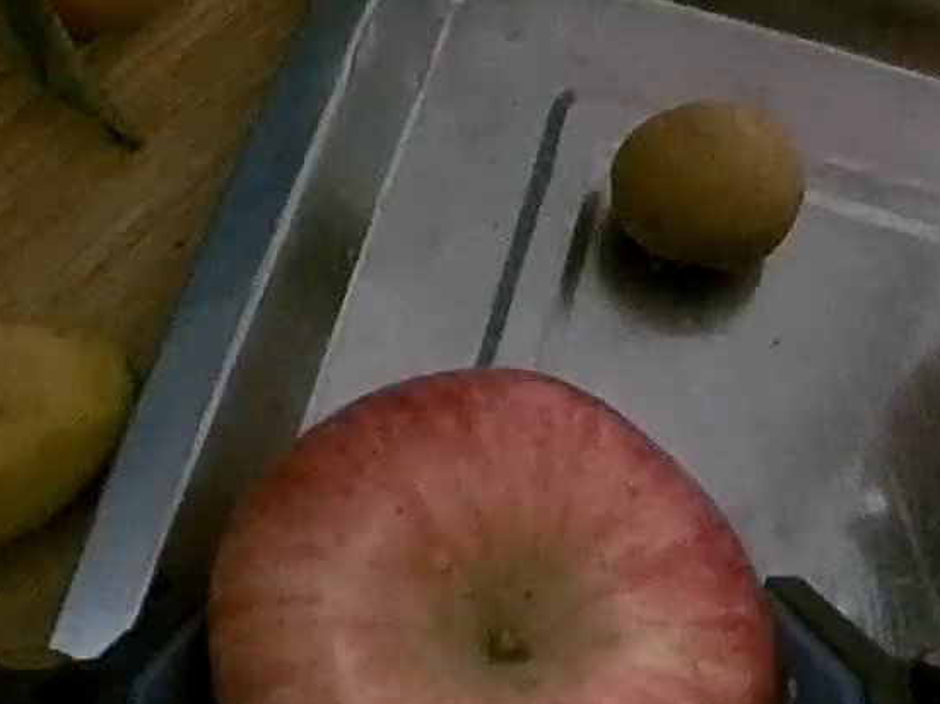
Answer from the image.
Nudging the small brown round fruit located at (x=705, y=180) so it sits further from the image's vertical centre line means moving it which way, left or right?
right

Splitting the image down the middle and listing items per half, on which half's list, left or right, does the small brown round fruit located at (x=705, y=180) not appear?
left

